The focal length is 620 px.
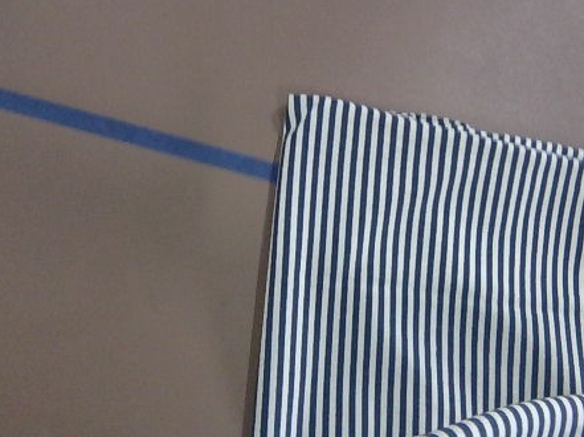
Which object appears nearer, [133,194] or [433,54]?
[133,194]

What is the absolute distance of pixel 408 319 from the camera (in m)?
0.28

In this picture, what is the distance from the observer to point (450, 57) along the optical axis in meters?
0.31

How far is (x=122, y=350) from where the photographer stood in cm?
26.2

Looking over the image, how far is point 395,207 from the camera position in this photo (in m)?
0.29

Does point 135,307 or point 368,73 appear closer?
point 135,307

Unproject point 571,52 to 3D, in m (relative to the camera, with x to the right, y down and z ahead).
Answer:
(0.150, -0.089, 0.321)

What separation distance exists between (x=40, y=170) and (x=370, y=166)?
0.15 m

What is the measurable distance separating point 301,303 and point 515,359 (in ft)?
0.35

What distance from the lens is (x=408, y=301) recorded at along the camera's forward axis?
11.19 inches

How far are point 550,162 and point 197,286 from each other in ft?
0.60

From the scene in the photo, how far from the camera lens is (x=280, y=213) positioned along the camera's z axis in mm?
281

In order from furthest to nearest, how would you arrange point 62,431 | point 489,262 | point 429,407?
point 489,262 → point 429,407 → point 62,431

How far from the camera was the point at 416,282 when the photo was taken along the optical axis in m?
0.29

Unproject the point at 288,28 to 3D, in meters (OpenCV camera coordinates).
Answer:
(-0.002, -0.095, 0.304)

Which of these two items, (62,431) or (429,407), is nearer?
(62,431)

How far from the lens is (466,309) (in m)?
0.29

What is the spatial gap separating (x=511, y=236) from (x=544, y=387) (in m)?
0.07

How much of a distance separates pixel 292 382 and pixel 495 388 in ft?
0.31

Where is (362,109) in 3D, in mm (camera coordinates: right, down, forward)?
(34, -53, 294)

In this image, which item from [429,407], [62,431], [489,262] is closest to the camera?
[62,431]

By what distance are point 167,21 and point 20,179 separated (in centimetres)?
10.0

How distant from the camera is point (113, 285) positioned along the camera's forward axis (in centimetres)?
26.7
